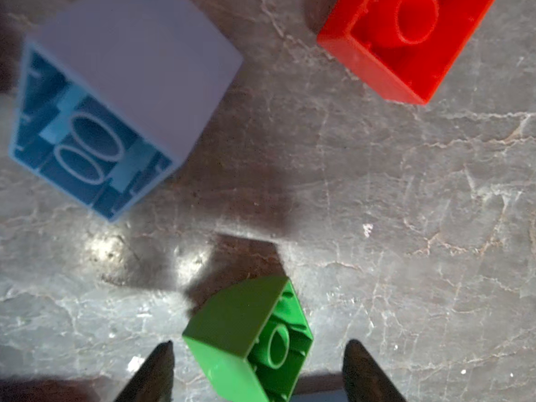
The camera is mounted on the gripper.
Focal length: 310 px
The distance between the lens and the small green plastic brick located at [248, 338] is 3.7in.
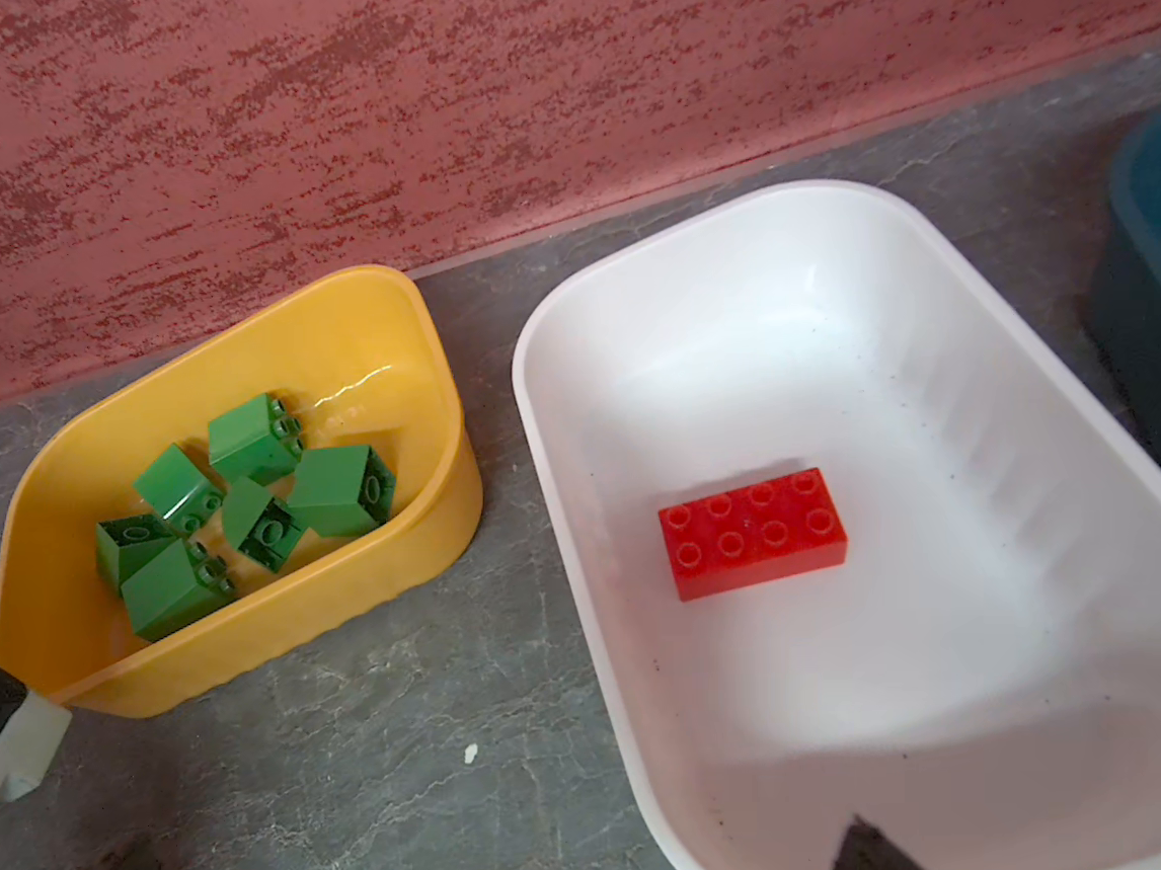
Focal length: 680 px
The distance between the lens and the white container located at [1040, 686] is 8.9in.
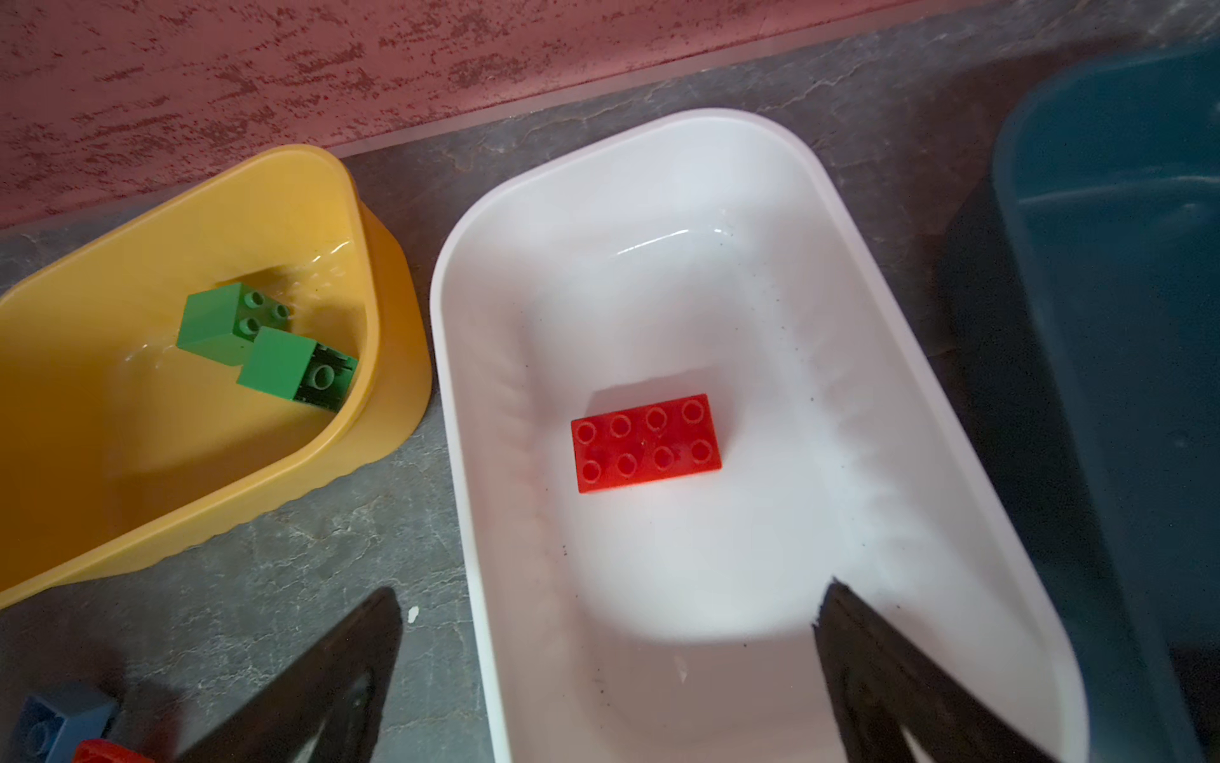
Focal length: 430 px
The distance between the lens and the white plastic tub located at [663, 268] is 9.0in.
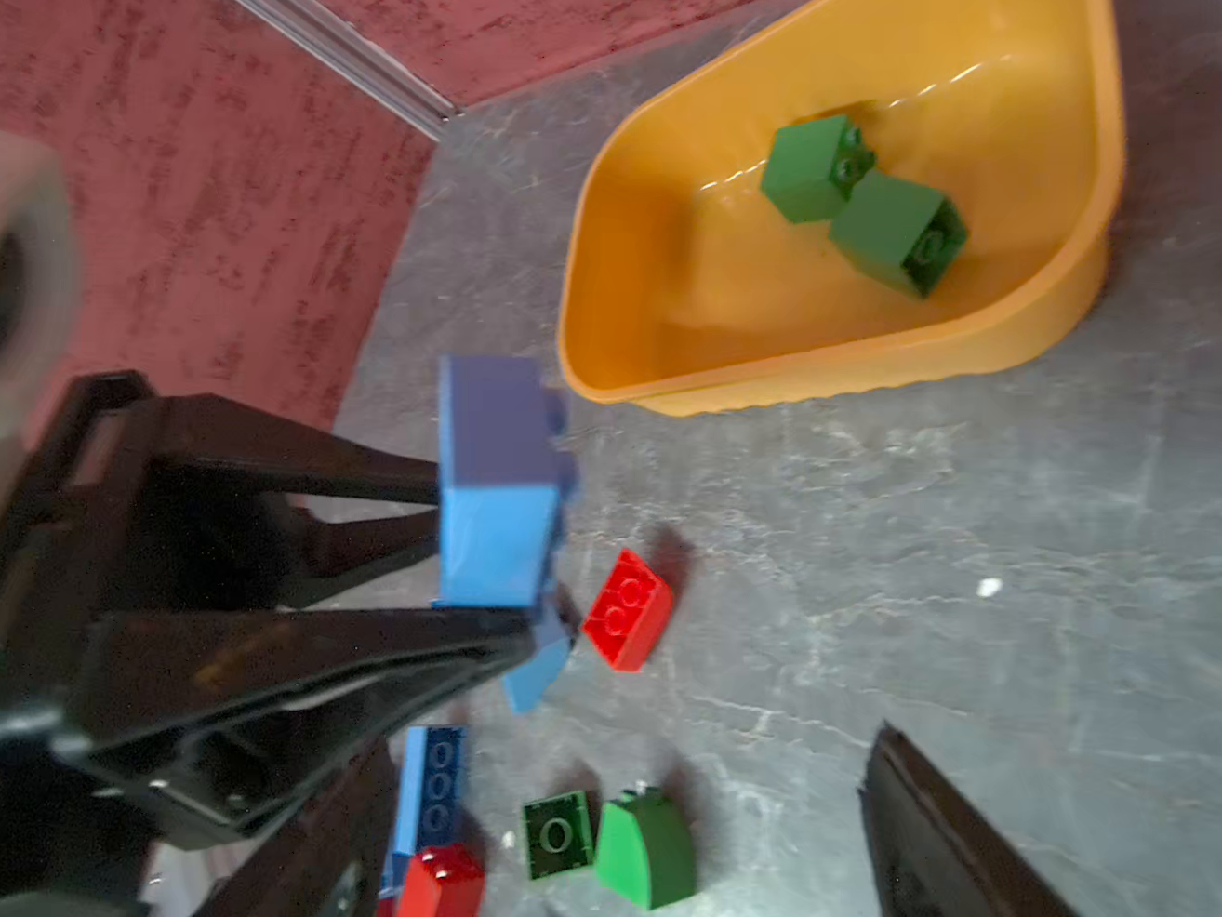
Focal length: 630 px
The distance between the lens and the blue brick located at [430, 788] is 14.9in.
